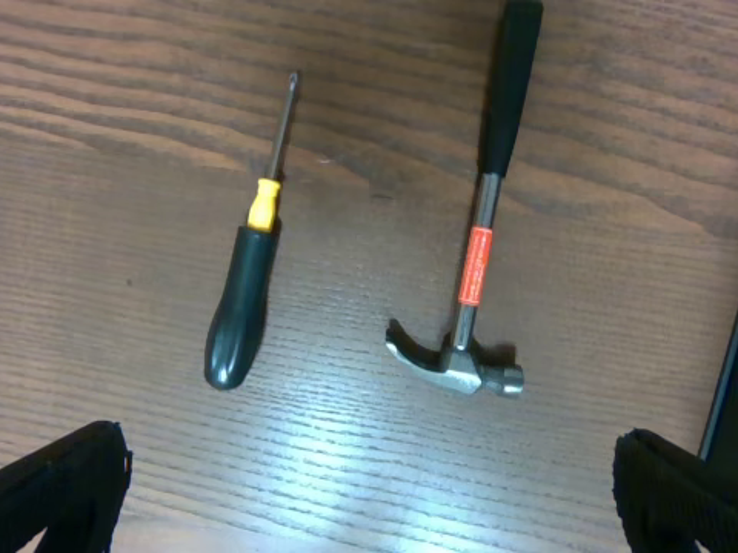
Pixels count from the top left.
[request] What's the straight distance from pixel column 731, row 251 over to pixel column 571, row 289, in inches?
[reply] Approximately 3.1 inches.
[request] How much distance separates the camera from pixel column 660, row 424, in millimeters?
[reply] The depth is 243 millimeters.
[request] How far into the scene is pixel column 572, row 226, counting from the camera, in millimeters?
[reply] Its depth is about 237 millimeters.
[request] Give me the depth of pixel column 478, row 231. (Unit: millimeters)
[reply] 227 millimeters, roughly.
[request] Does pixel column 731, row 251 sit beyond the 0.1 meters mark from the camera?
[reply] yes
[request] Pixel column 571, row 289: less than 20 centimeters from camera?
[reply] no
